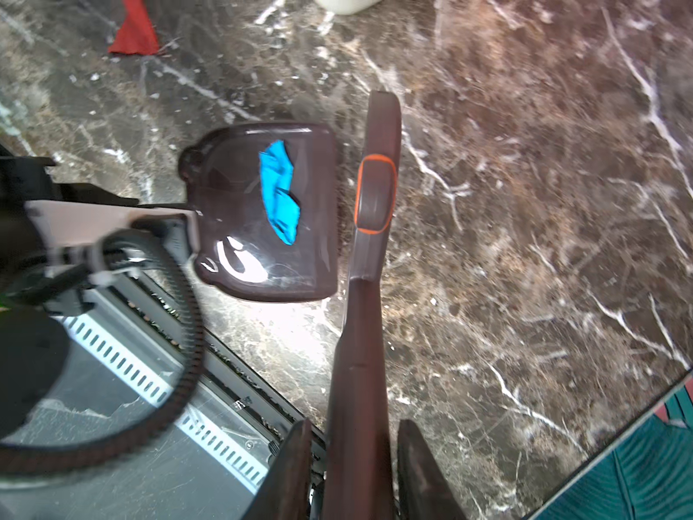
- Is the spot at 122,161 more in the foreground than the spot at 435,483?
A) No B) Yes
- A)
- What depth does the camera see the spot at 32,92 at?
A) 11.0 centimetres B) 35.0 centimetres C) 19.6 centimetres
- B)
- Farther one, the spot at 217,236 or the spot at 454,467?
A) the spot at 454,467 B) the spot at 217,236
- A)
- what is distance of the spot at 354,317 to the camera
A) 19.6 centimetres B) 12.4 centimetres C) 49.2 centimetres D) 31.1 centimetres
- B)
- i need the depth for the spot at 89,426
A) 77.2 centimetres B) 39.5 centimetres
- B)
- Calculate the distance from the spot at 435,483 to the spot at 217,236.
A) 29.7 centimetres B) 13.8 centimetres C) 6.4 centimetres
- A)
